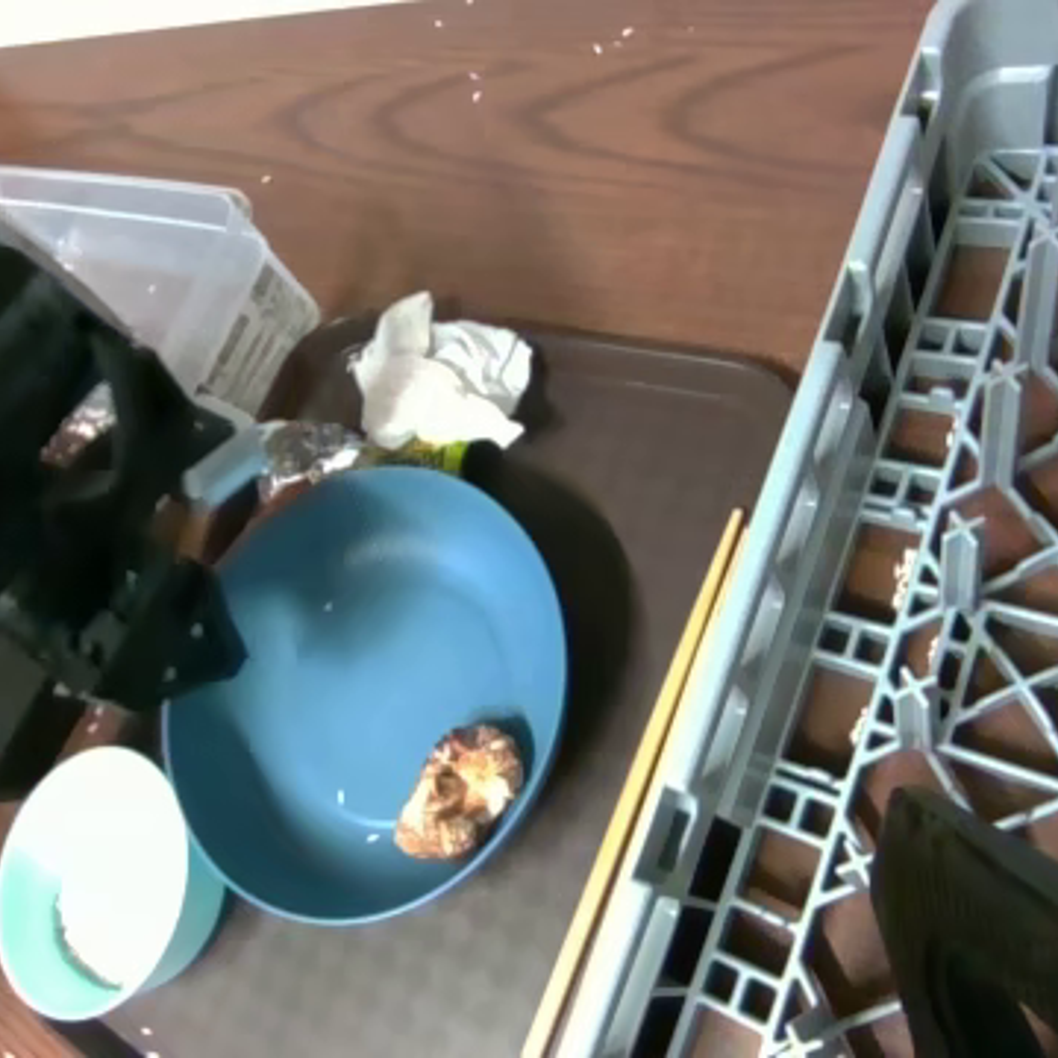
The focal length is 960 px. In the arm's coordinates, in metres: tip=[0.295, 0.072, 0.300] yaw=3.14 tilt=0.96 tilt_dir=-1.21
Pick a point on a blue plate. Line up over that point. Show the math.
Blue plate: at (389, 589)
Where the gripper would land: (808, 948)
Error right in the picture ≈ -0.173 m
Error up in the picture ≈ 0.166 m
Picture right, in the arm's axes = (cos(yaw), sin(yaw)) = (cos(3.14), sin(3.14)) = (-1.000, 0.002)
Picture up, in the arm's axes = (-sin(yaw), cos(yaw)) = (-0.002, -1.000)
Move = error right × picture right + error up × picture up = -0.173 × (-1.000, 0.002) + 0.166 × (-0.002, -1.000) = (0.173, -0.166) m
Target = tip + move = (0.295, 0.072) + (0.173, -0.166) = (0.468, -0.094) m
Distance to move = √(0.173² + (-0.166)²) = 0.240 m
Lined up before the move (within 0.02 m)? 0.240 ≥ 0.02, so no
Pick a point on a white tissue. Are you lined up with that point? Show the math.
White tissue: at (442, 377)
Where the gripper would land: (808, 948)
Error right in the picture ≈ -0.133 m
Error up in the picture ≈ 0.267 m
Picture right, in the arm's axes = (cos(yaw), sin(yaw)) = (cos(3.14), sin(3.14)) = (-1.000, 0.002)
Picture up, in the arm's axes = (-sin(yaw), cos(yaw)) = (-0.002, -1.000)
Move = error right × picture right + error up × picture up = -0.133 × (-1.000, 0.002) + 0.267 × (-0.002, -1.000) = (0.132, -0.267) m
Target = tip + move = (0.295, 0.072) + (0.132, -0.267) = (0.427, -0.195) m
Distance to move = √(0.132² + (-0.267)²) = 0.298 m
Lined up (within 0.02 m)? 0.298 ≥ 0.02, so no
